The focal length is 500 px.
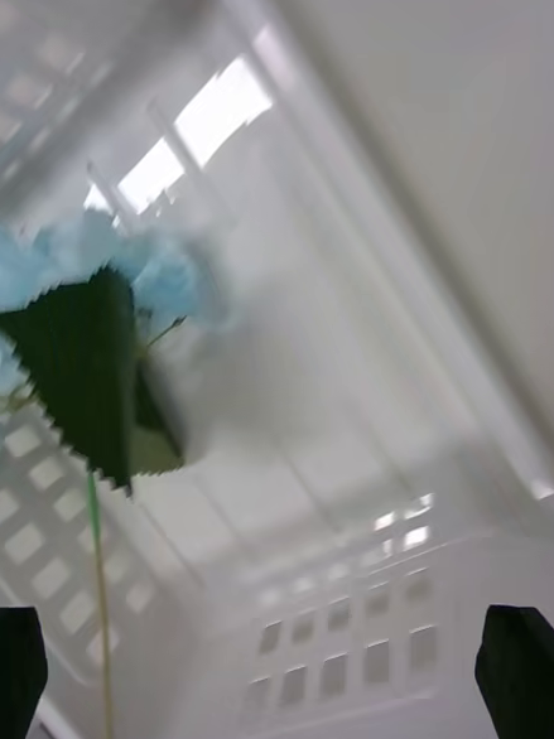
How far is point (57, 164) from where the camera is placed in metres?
0.267

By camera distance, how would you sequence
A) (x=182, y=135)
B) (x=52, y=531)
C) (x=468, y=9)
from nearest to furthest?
(x=468, y=9), (x=182, y=135), (x=52, y=531)

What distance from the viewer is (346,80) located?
0.234m

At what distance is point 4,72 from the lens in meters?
0.213

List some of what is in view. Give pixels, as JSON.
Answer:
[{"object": "blue flower", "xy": [73, 337]}]

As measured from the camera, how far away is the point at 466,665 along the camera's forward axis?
21.3 cm

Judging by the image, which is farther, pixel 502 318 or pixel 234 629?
pixel 234 629

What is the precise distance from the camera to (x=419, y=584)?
268 mm

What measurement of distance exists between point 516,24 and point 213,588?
0.350 metres

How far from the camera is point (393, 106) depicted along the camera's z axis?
0.764 ft

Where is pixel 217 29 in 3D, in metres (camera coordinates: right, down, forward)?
(-0.028, -0.164, 0.237)

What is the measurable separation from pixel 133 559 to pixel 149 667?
6.6 cm

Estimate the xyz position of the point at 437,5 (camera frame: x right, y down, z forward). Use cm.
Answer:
(7.0, -15.9, 21.8)

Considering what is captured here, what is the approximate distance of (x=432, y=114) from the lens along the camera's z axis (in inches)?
9.06

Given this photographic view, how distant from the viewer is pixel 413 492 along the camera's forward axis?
10.97 inches

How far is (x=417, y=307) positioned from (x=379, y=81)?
0.107 m

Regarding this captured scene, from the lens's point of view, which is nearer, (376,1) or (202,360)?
(376,1)

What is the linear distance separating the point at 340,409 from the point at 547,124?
0.542 feet
